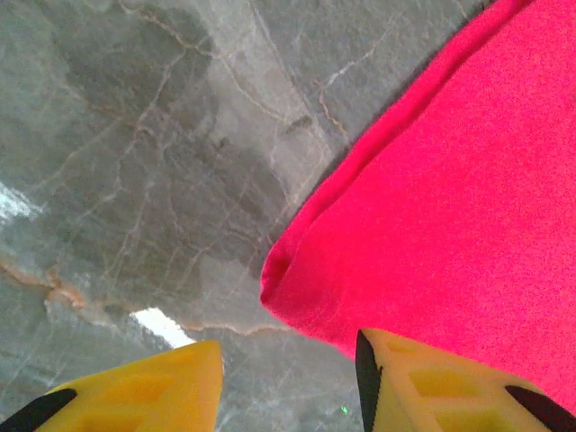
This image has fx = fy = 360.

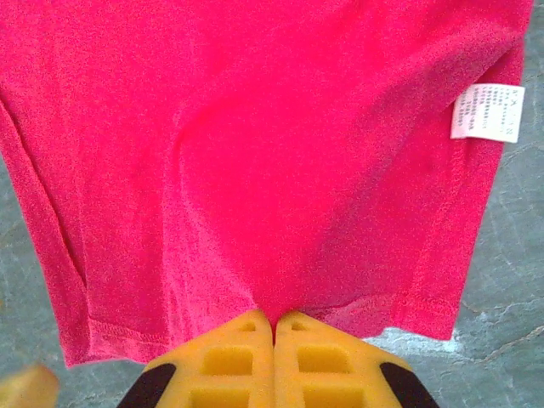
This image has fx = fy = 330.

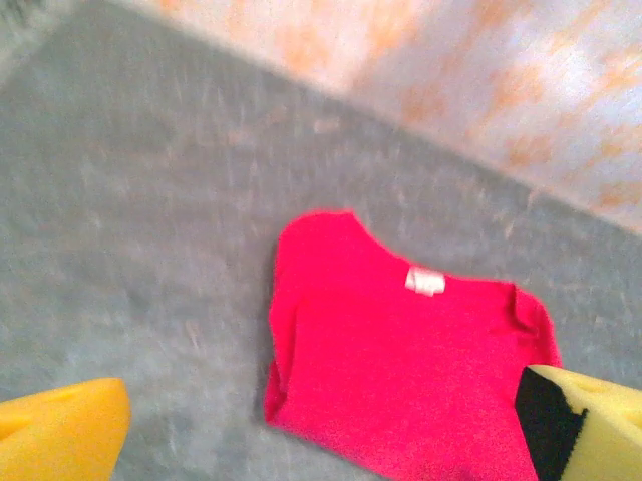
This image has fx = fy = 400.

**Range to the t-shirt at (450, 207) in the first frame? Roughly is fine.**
12 centimetres.

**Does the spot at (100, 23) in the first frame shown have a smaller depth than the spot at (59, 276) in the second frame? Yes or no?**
Yes.

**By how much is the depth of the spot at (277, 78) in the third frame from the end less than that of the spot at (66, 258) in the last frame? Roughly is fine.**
20 centimetres.

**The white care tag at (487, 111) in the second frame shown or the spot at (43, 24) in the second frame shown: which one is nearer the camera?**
The white care tag at (487, 111) in the second frame shown.

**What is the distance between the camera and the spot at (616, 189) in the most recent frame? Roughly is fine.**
48 centimetres.

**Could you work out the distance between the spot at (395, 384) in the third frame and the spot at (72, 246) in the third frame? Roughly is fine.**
26 centimetres.

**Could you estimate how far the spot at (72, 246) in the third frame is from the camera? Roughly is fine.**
29 centimetres.

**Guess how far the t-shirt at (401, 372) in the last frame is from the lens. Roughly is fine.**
29 centimetres.

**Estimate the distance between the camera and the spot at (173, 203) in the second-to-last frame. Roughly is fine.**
20 centimetres.

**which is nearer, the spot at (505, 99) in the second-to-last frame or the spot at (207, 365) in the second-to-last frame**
The spot at (207, 365) in the second-to-last frame.

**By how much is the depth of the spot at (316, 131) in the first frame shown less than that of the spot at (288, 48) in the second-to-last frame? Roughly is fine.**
9 centimetres.

